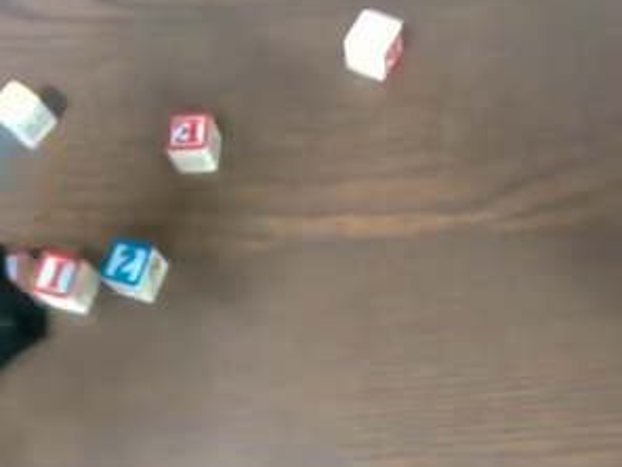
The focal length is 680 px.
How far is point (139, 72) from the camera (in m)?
0.526
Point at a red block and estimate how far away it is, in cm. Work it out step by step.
Position in the image: (190, 144)
Opposite edges: (194, 112), (194, 173)
Size in pixels = 173 − 112 = 61 px
Real size ≈ 4.1 cm
Depth = focal length × real size ÷ size in pixels = 680 × 4.1 ÷ 61 = 45.7 cm
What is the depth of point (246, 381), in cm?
44.7
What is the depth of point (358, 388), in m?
0.437
